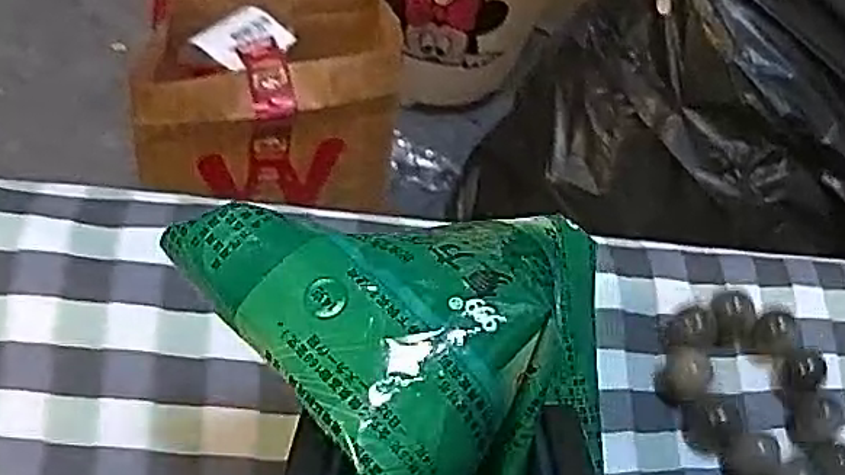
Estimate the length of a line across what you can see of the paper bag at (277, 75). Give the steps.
Actual size ≈ 18.5 cm
Opposite edges: (132, 66), (400, 83)
Size in pixels = √((400 - 132)² + (83 - 66)²) = 269 px
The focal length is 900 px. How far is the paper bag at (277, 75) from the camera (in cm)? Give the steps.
Distance from the camera = focal length × actual size / size in pixels = 900 × 18.5 / 269 = 61.9 cm
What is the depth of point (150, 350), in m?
0.16
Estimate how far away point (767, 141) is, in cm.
67.2
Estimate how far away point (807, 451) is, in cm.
18.5
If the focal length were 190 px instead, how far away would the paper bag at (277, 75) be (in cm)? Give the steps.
Distance from the camera = focal length × actual size / size in pixels = 190 × 18.5 / 269 = 13.1 cm
